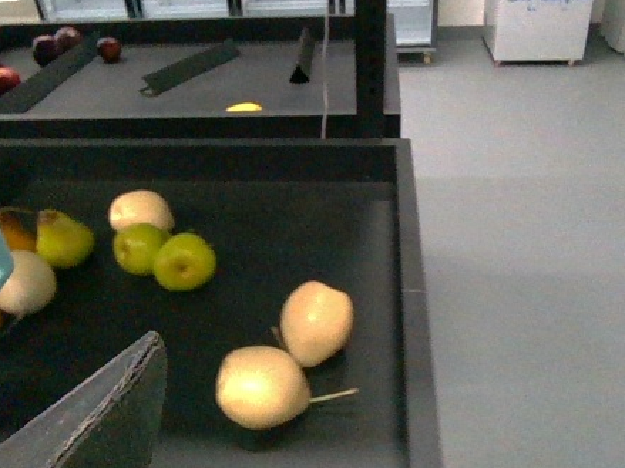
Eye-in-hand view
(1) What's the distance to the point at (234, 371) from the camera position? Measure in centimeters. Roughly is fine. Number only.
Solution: 54
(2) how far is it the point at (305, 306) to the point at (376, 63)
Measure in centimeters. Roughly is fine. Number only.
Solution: 42
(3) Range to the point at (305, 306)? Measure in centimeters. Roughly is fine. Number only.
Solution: 61
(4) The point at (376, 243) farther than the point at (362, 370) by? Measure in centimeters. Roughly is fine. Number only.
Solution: 19
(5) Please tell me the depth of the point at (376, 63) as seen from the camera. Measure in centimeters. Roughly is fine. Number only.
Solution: 84
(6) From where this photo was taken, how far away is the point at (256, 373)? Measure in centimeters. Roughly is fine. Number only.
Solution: 53
